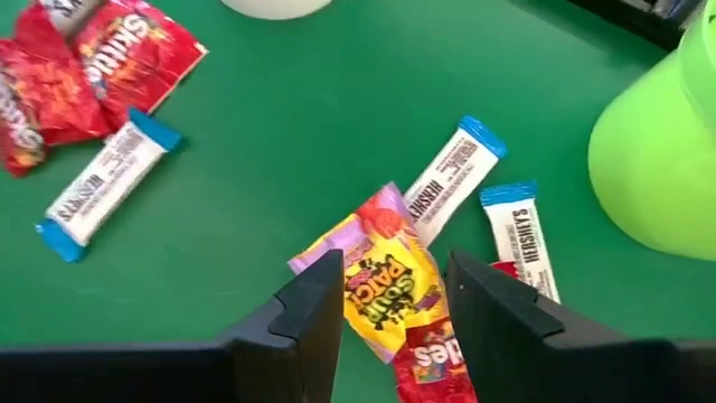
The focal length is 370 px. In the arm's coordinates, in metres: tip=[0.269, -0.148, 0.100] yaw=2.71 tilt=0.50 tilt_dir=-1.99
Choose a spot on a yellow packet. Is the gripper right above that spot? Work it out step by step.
Yellow packet: pixel (384, 282)
Where the gripper would land: (385, 260)
Gap right in the image ~ -0.001 m
Gap up in the image ~ -0.013 m
Image right, in the arm's axes = (cos(yaw), sin(yaw)) = (cos(2.71), sin(2.71)) = (-0.908, 0.418)
Image up, in the arm's axes = (-sin(yaw), cos(yaw)) = (-0.418, -0.908)
Move = gap right * image right + gap up * image up = -0.001 * (-0.908, 0.418) + (-0.013) * (-0.418, -0.908) = (0.006, 0.011) m
Goal = tip + move = (0.269, -0.148) + (0.006, 0.011) = (0.275, -0.137) m
Length of the move = sqrt(0.006**2 + 0.011**2) = 0.013 m
Lined up (within 0.02 m)? 0.013 < 0.02, so yes
